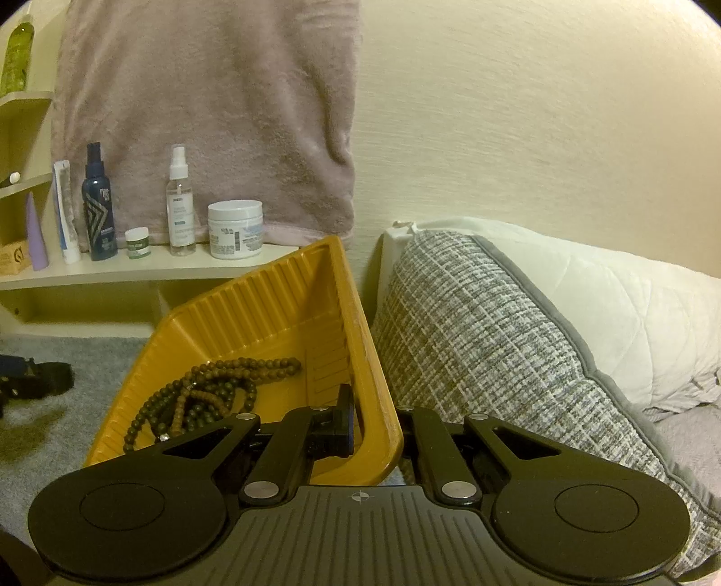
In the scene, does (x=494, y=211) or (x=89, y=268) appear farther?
(x=494, y=211)

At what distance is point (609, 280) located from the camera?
1.154 feet

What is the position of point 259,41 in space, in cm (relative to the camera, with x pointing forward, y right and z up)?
(26.9, -11.2, 29.6)

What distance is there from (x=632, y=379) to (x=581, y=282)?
196 millimetres

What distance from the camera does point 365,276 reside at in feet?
1.587

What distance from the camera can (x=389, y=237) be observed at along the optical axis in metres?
0.425

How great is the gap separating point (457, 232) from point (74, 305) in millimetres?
542

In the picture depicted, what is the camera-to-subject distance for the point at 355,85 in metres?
0.313

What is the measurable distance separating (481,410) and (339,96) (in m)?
0.334

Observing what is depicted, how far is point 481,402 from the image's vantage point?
0.634 ft

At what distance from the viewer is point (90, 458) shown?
0.435 feet

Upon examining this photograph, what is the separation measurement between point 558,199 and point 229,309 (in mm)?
522

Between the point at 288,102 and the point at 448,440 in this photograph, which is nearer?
the point at 448,440

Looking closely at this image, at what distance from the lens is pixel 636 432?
0.440 ft

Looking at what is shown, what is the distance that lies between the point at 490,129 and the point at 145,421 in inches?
20.52

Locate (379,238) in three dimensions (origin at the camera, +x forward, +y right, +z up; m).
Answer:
(0.459, 0.025, 0.100)

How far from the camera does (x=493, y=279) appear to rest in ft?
0.791

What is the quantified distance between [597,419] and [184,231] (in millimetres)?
403

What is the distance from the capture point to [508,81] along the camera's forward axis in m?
0.370

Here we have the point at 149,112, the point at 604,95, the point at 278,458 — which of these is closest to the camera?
the point at 278,458

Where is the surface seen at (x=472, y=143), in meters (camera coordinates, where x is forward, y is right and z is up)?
(0.413, 0.155, 0.234)

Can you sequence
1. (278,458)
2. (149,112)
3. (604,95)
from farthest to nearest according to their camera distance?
1. (604,95)
2. (149,112)
3. (278,458)
